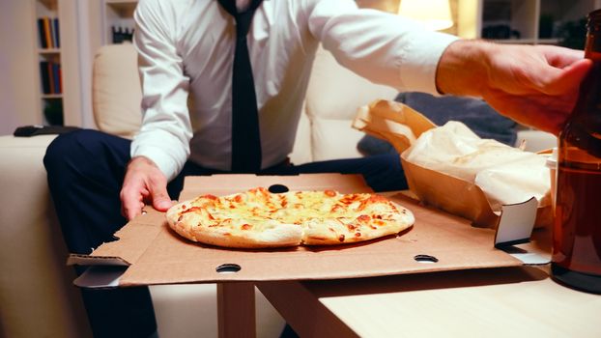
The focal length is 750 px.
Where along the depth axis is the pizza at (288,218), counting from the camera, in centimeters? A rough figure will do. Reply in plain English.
Seen from the camera, the pizza at (288,218) lies at a depth of 83 centimeters.
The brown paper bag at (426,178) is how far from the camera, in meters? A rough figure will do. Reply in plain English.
The range from the camera to the brown paper bag at (426,178) is 0.90 meters.
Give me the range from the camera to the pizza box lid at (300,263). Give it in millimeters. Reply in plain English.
Seen from the camera, the pizza box lid at (300,263) lies at a depth of 682 millimeters.
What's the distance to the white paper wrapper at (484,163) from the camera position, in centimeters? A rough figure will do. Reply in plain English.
The white paper wrapper at (484,163) sits 84 centimeters from the camera.
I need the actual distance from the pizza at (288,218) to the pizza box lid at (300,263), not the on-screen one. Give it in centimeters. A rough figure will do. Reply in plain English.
The distance of the pizza at (288,218) from the pizza box lid at (300,263) is about 15 centimeters.
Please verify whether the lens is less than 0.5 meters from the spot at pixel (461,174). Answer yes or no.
no
